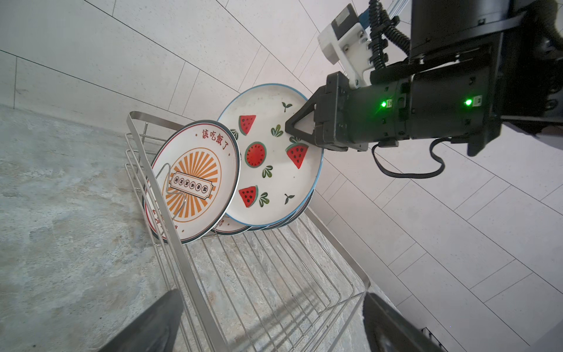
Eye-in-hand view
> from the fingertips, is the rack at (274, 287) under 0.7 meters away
Yes
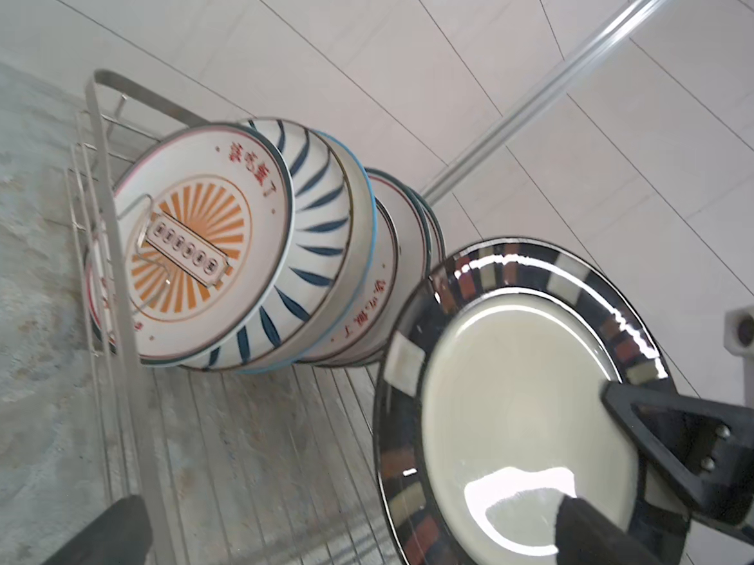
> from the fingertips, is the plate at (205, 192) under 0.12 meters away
No
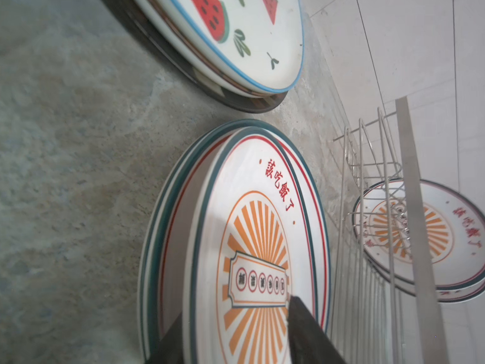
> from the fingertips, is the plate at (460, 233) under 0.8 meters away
Yes
